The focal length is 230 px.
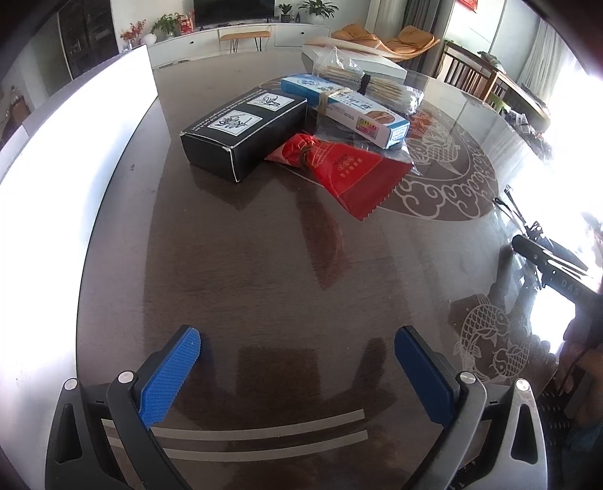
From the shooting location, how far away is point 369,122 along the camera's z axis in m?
0.166

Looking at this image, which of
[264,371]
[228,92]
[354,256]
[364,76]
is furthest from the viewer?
[228,92]

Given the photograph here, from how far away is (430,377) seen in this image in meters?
0.071

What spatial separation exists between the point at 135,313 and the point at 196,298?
1.73 inches

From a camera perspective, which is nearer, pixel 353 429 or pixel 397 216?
pixel 353 429

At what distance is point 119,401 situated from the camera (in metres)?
0.048

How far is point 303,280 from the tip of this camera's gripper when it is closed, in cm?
2.5

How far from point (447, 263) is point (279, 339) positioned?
0.132 meters

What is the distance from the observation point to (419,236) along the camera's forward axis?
0.509ft

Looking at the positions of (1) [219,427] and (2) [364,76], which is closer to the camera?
(1) [219,427]

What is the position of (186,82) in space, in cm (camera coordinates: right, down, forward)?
(-18.2, -30.1, 27.1)

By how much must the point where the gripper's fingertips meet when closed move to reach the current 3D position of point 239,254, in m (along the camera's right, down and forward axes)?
(-0.034, -0.039, 0.008)

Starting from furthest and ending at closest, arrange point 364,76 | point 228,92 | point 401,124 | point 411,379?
point 228,92
point 364,76
point 401,124
point 411,379

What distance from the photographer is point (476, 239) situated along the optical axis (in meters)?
0.161

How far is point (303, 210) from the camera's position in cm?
15.7

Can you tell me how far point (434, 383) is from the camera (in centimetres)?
6.7

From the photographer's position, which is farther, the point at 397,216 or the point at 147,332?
the point at 397,216

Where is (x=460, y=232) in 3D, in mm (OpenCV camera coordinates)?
(141, -25, 162)

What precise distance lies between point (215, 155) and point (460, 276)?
20.1 centimetres

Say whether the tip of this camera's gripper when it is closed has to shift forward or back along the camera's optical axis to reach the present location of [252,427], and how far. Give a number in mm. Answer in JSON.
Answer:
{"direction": "back", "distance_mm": 34}

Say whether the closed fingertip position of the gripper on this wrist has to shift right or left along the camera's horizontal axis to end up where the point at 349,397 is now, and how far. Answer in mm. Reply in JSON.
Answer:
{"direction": "right", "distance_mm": 29}

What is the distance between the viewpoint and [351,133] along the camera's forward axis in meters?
0.187

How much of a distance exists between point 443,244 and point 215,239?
0.547 feet

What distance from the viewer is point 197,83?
267mm

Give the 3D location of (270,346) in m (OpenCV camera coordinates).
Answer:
(-0.013, 0.044, 0.117)

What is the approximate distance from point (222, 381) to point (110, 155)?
230mm

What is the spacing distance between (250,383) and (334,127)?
0.215 m
